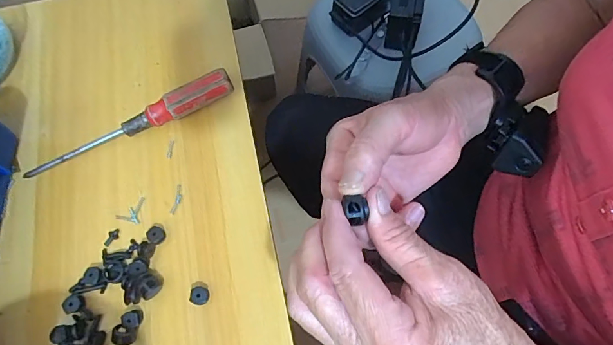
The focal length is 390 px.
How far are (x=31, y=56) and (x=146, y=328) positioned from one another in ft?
1.02

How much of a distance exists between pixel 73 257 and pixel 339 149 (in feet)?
0.79

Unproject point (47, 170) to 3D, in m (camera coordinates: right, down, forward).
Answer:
(-0.233, -0.002, 0.349)

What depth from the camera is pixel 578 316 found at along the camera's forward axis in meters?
0.28

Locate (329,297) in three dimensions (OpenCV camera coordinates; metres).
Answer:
(0.011, 0.061, 0.191)

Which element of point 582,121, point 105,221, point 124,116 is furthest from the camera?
point 124,116

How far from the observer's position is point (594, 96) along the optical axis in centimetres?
23.5

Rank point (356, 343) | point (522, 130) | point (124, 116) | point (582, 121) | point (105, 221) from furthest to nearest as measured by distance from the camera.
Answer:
point (124, 116)
point (105, 221)
point (522, 130)
point (582, 121)
point (356, 343)

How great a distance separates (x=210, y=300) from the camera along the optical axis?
0.998 feet

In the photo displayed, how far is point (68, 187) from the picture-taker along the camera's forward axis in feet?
1.12

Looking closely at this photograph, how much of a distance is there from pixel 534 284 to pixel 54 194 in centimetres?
41.6

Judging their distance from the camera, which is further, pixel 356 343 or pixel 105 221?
pixel 105 221

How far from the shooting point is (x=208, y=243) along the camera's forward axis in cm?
31.9

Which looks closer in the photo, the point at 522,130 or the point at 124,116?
the point at 522,130

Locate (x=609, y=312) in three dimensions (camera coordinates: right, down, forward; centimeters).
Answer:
(19.6, 9.1, 25.2)

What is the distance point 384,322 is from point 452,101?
0.16 m

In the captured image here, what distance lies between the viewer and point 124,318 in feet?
0.96

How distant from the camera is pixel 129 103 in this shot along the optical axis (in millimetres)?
380

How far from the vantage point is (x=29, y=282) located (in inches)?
12.40

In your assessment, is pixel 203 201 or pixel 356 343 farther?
pixel 203 201

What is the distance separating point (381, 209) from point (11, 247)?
0.32 m

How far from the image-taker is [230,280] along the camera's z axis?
0.31 meters

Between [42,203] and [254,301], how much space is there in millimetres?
207
